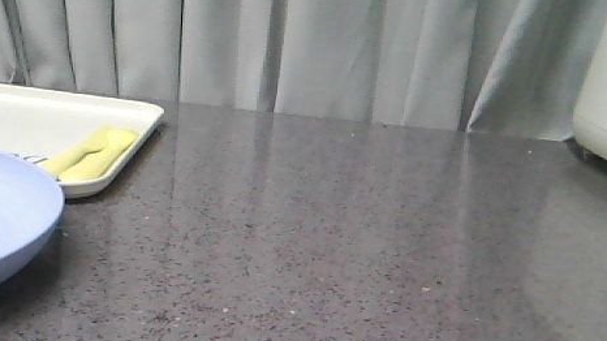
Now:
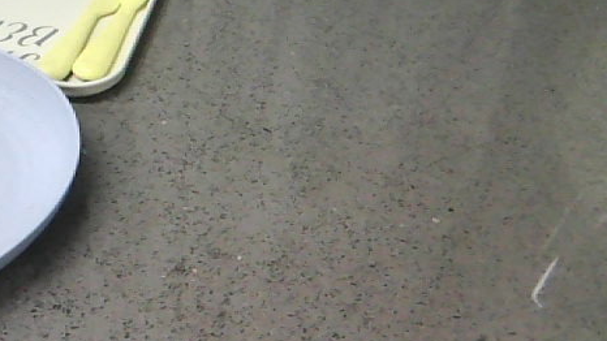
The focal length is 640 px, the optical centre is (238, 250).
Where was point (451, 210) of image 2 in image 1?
[439, 282]
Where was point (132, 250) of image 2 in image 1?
[110, 303]
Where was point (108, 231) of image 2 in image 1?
[85, 288]
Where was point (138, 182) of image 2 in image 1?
[119, 256]
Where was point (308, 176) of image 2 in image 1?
[292, 256]
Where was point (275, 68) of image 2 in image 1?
[253, 189]
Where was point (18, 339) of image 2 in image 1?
out of view
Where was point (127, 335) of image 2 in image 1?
out of view
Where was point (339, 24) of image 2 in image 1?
[310, 166]
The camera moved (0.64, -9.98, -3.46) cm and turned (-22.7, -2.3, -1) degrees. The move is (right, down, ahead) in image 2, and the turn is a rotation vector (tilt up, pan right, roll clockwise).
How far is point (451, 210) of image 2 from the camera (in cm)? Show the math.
In image 1: (439, 282)
Lens distortion: small
Without the rotation = (439, 282) rotated by (22.7, 2.3, 1) degrees = (483, 22)
Shift in y = 22 - 210 = -188 px
Pixels from centre = 22 - 250 = -228 px
Depth = (focal length × move down - pixels from centre × move ahead) / shift = (640 × (-9.98) - (-228) × (-3.46)) / (-188) = (-6387.2 - 788.88) / (-188) = -7176.08 / (-188) = 38.2 cm
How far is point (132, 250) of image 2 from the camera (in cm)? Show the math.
In image 1: (110, 303)
Lens distortion: small
Without the rotation = (110, 303) rotated by (22.7, 2.3, 1) degrees = (133, 41)
Shift in y = 41 - 250 = -209 px
Pixels from centre = 41 - 250 = -209 px
Depth = (focal length × move down - pixels from centre × move ahead) / shift = (640 × (-9.98) - (-209) × (-3.46)) / (-209) = (-6387.2 - 723.14) / (-209) = -7110.34 / (-209) = 34.0 cm
